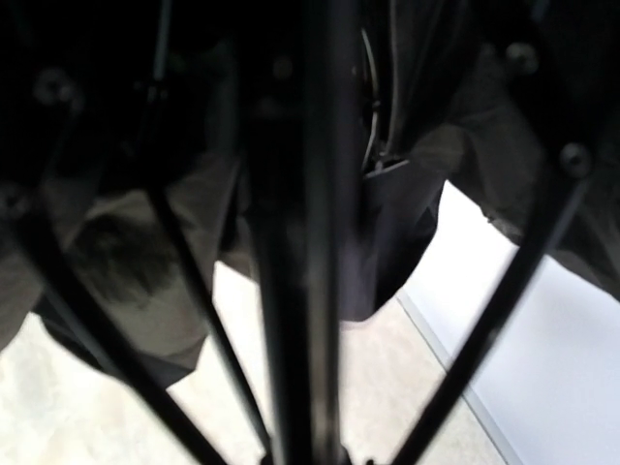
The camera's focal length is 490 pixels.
does the spot at pixel (x=576, y=365) exceed 0.3m in distance from the camera
Write 1 for yes and 0 for no.
1
Straight-line distance, the spot at pixel (x=576, y=288) to the spot at pixel (x=93, y=430)? Reply in plain English.
~0.537m
So how far is the spot at pixel (x=429, y=376) from the spot at pixel (x=564, y=338)? Reply in plain English.
Straight line: 0.184m.
How far do you reckon the spot at pixel (x=576, y=365) is from the spot at pixel (x=377, y=419)? Reply in plain English.
I get 0.246m.
Determine whether the spot at pixel (x=93, y=430) is positioned at a distance of less than 0.3m from the camera. Write 1 for yes and 0 for no.
0
Camera distance of the spot at pixel (x=377, y=419)? Reply in plain English.
It's 0.565m away.
Are the camera and the spot at pixel (x=564, y=338) separated by more than 0.2m? Write 1 for yes and 0 for no.
1
